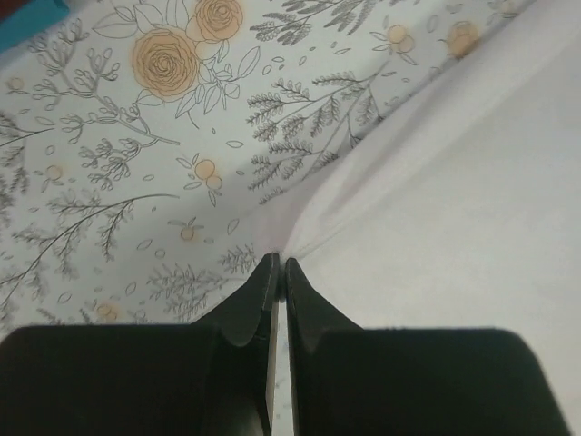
What depth would a depth sensor at the camera report for point [344, 161]? In inches, please. Round it.
8 inches

Depth check: is point [192, 360] in front of point [548, 97] from the camera's point of view? Return a boolean.
true

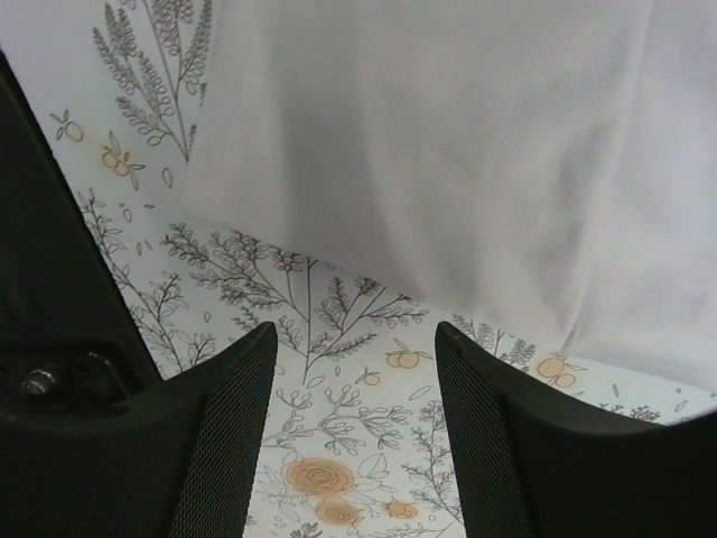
What depth would a depth sensor at the camera report for point [502, 335]? In inches, please. Round it.
7 inches

Depth check: is point [353, 56] in front of point [109, 342] from the camera's point of view? Return a boolean.
true

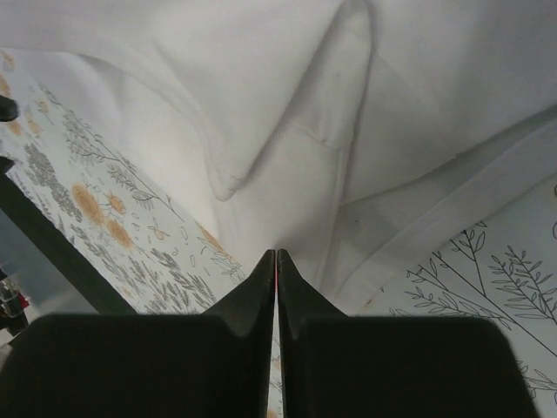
What depth would a depth sensor at the camera report for point [534, 334]? In inches, please. Round it.
5 inches

Depth check: is point [231, 111] in front of point [138, 182] from the camera's point of view? Return a boolean.
true

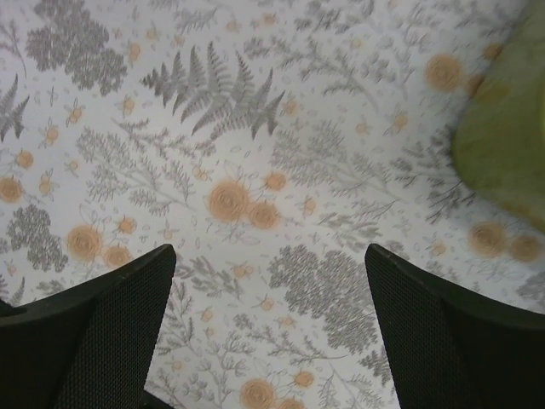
What depth would a depth sensor at the camera report for point [477, 167]? In inches, please. Round it.
12 inches

Depth check: is point [54, 358] in front of point [117, 33] from the camera's point of view? Return a boolean.
true

